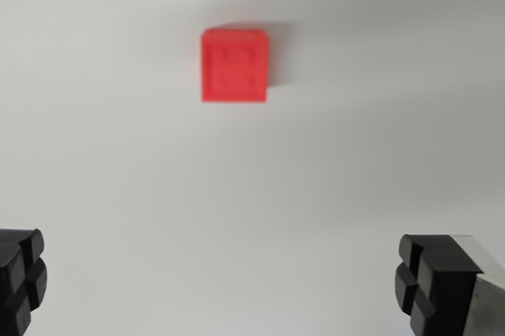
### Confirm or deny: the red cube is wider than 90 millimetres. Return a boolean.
False

